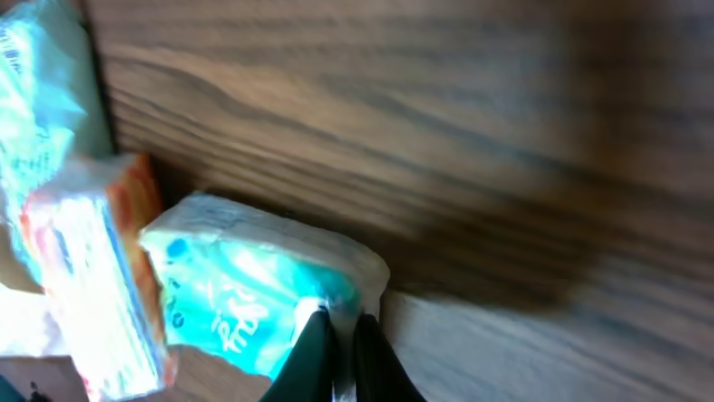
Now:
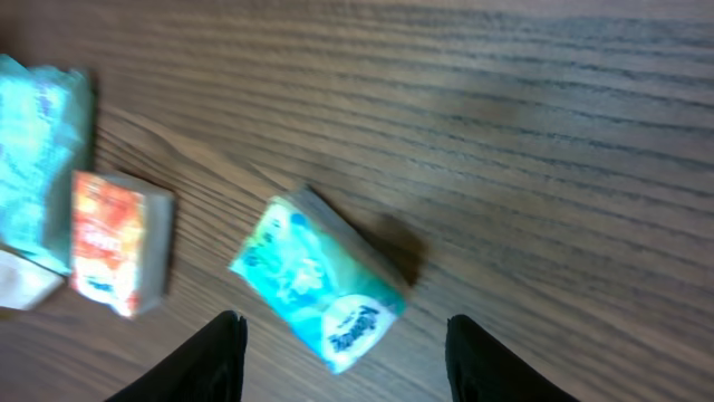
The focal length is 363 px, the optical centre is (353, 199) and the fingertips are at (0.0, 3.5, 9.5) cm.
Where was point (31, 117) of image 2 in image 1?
[13, 89]
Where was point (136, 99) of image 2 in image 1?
[146, 20]
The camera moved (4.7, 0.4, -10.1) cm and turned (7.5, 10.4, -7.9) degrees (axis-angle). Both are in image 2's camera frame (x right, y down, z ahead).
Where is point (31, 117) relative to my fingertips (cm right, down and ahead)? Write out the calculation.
Match in image 1: (13, 89)
Lens distortion: small
Without the rotation = (13, 89) rotated by (-7.5, -10.4, 7.9) degrees = (-97, 64)
Shift in x = -97 - 31 = -128 px
Pixels from centre = -97 - 353 = -450 px
Depth = (focal length * move right - pixels from centre * move ahead) / shift = (363 * 4.7 - (-450) * (-10.1)) / (-128) = (1706.1 - 4545) / (-128) = -2838.9 / (-128) = 22.2 cm
Right of the camera: about -20.0 cm
Down from the camera: about -5.0 cm
Offset = (right, down, depth) - fingertips = (-20.0, -5.0, 22.2) - (0.0, 3.5, 9.5) = (-20.0, -8.5, 12.7) cm
Between the fingers? no
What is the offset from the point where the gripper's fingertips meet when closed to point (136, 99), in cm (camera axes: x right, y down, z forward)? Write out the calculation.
Match in image 1: (146, 20)
Lens distortion: small
Without the rotation = (146, 20) rotated by (-7.5, -10.4, 7.9) degrees = (92, 26)
Shift in y = 26 - 99 = -73 px
Pixels from centre = 26 - 199 = -173 px
Depth = (focal length * move down - pixels from centre * move ahead) / shift = (363 * 0.4 - (-173) * (-10.1)) / (-73) = (145.2 - 1747.3) / (-73) = -1602.1 / (-73) = 21.9 cm
Right of the camera = (x - centre x) * depth / focal length = (136 - 353) * 21.9 / 363 = -13.1 cm
Down from the camera = (y - centre y) * depth / focal length = (99 - 199) * 21.9 / 363 = -6.0 cm
Offset = (right, down, depth) - fingertips = (-13.1, -6.0, 21.9) - (0.0, 3.5, 9.5) = (-13.1, -9.5, 12.4) cm
Between the fingers? no
